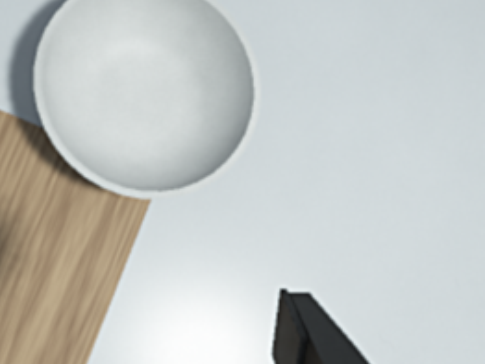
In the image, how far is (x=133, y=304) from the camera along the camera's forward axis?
272mm

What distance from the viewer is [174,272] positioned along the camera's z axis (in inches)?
11.05

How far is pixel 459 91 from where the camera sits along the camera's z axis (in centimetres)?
34.7

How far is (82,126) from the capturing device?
268 mm

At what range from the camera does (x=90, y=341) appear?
26.2cm

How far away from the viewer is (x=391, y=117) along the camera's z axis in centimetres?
33.1

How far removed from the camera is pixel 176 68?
0.953 ft
